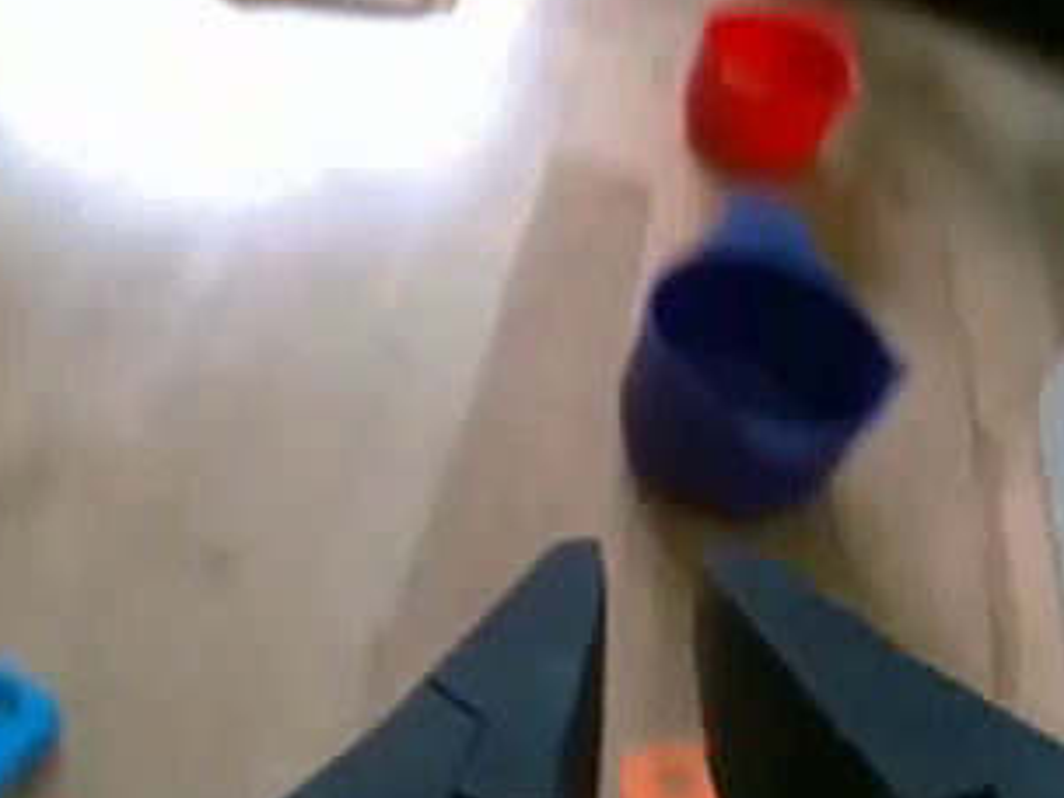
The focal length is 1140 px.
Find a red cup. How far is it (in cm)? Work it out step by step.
Location: (771, 68)
Edges: (687, 88), (848, 97)
Span in pixels = √((848 - 687)² + (97 - 88)²) = 161 px
Actual span ≈ 7.5 cm
Distance = focal length · actual span / span in pixels = 1140 · 7.5 / 161 = 53.1 cm
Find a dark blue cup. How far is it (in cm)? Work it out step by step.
Location: (764, 372)
Edges: (659, 490), (829, 268)
Span in pixels = √((829 - 659)² + (490 - 268)²) = 280 px
Actual span ≈ 9.5 cm
Distance = focal length · actual span / span in pixels = 1140 · 9.5 / 280 = 38.7 cm
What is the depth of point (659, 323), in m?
0.385
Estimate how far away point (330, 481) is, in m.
0.349
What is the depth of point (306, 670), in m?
0.305
